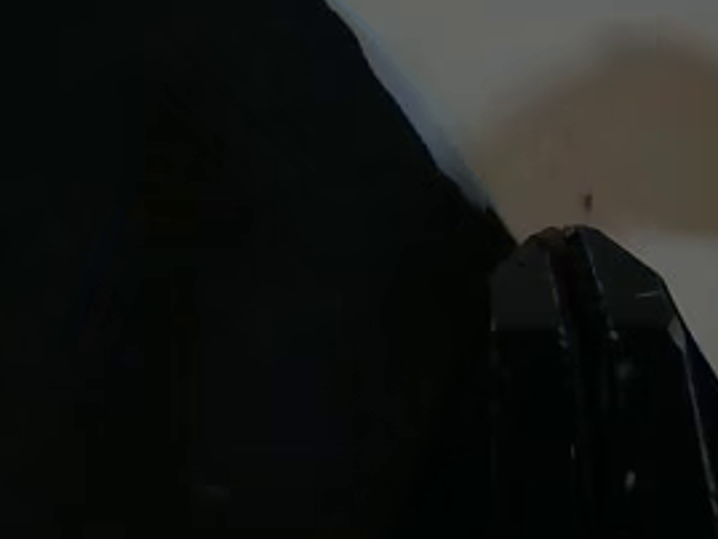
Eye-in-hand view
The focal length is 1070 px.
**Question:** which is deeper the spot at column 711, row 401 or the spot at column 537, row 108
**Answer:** The spot at column 537, row 108

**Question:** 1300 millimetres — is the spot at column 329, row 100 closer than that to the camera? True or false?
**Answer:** True

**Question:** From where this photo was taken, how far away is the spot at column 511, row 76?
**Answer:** Around 590 millimetres

